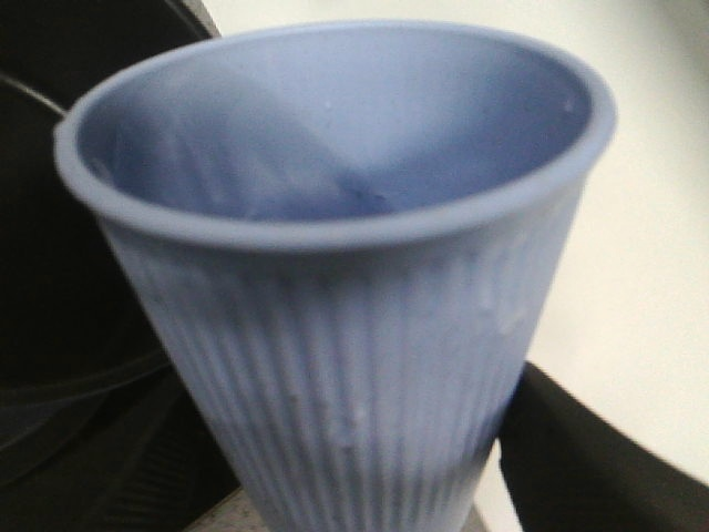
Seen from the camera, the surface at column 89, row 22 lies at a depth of 0.211 meters.
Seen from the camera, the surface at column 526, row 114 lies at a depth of 0.100 meters.
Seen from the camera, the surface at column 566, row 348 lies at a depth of 0.369 meters.
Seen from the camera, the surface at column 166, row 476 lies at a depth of 0.075 meters.
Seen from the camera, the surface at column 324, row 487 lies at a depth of 0.089 meters.
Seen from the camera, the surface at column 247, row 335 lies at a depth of 0.065 meters.
